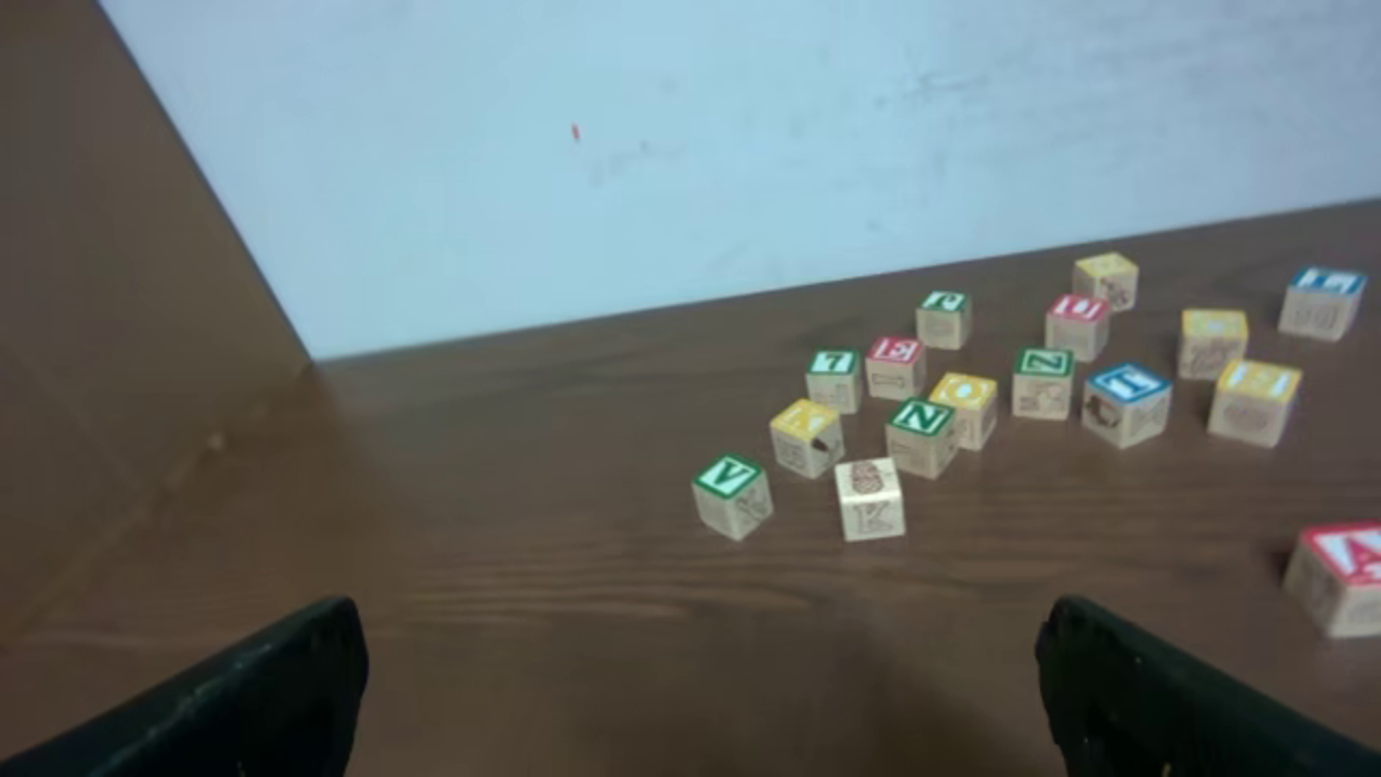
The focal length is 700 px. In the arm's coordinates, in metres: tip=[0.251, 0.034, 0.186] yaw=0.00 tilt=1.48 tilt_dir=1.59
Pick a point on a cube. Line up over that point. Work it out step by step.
Cube: at (1254, 396)
Spot straight below the gripper: below the image
Error right in the image ≈ 0.254 m
Error up in the image ≈ 0.231 m
Image right, in the arm's axes = (cos(yaw), sin(yaw)) = (cos(0.00), sin(0.00)) = (1.000, 0.000)
Image up, in the arm's axes = (-sin(yaw), cos(yaw)) = (0.000, 1.000)
Move = error right * image right + error up * image up = 0.254 * (1.000, 0.000) + 0.231 * (0.000, 1.000) = (0.254, 0.231) m
New position = tip + move = (0.251, 0.034) + (0.254, 0.231) = (0.505, 0.265) m
Length of the move = sqrt(0.254^2 + 0.231^2) = 0.343 m
Lined up before the move (within 0.02 m)? 0.343 >= 0.02, so no
